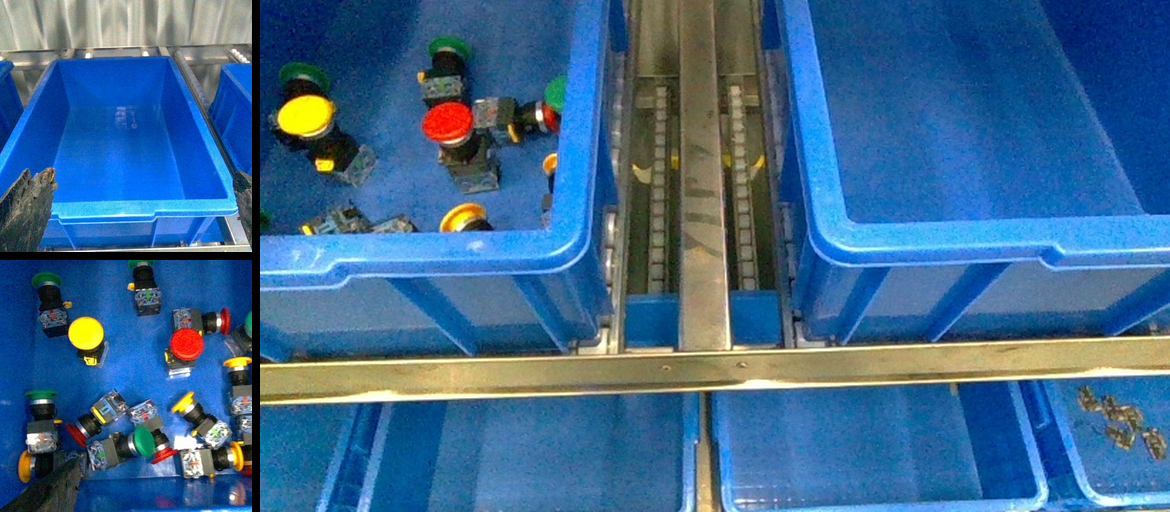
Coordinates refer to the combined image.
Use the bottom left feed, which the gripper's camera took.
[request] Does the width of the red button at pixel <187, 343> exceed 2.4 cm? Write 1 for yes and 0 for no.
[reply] 1
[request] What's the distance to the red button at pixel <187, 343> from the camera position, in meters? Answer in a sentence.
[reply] The red button at pixel <187, 343> is at a depth of 0.297 m.
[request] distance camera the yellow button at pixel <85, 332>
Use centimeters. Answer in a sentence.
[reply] From where the picture was taken, the yellow button at pixel <85, 332> is about 29.2 cm away.
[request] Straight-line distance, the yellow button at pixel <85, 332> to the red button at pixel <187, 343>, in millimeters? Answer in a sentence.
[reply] As the crow flies, the yellow button at pixel <85, 332> to the red button at pixel <187, 343> is 114 mm.
